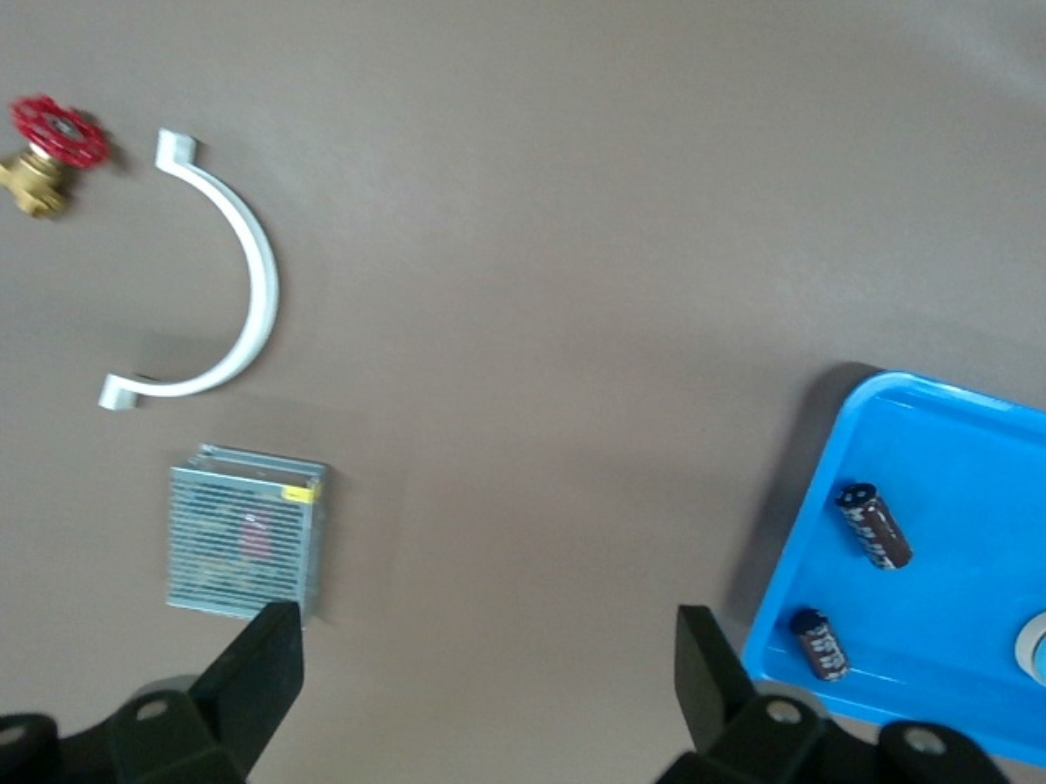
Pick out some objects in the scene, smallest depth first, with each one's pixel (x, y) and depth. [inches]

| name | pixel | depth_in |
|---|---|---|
| brass valve | [61, 139] | 15.5 |
| white curved handle | [175, 152] | 16.2 |
| black battery | [865, 512] | 17.6 |
| metal power supply | [245, 528] | 17.8 |
| black battery | [821, 647] | 18.6 |
| blue plastic tray | [961, 472] | 18.7 |

